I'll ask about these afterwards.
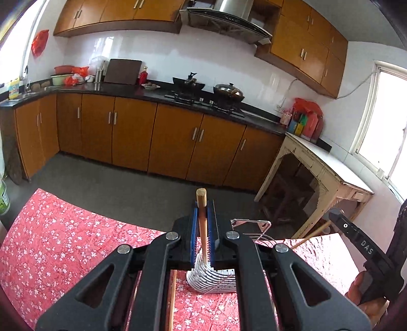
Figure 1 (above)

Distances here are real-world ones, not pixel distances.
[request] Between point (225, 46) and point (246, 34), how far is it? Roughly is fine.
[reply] 336 millimetres
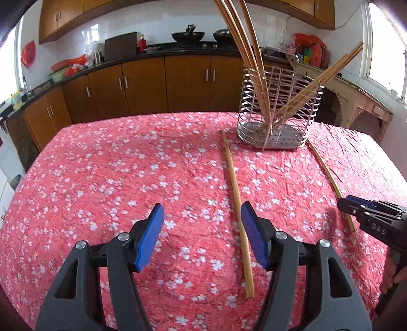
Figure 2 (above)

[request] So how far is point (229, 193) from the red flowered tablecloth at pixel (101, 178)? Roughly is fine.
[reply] 180 millimetres
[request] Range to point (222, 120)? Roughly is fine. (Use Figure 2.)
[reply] 322 millimetres
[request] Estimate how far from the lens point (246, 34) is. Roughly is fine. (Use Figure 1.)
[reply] 1055 millimetres
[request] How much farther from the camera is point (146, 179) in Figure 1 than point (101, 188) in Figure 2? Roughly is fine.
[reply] 1237 millimetres
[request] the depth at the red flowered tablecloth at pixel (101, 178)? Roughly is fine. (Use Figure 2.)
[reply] 194 millimetres
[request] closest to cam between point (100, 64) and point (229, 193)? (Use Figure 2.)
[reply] point (229, 193)
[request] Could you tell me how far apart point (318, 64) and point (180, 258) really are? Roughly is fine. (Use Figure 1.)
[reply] 2003 millimetres
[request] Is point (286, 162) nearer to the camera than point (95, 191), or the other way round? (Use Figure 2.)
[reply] point (95, 191)
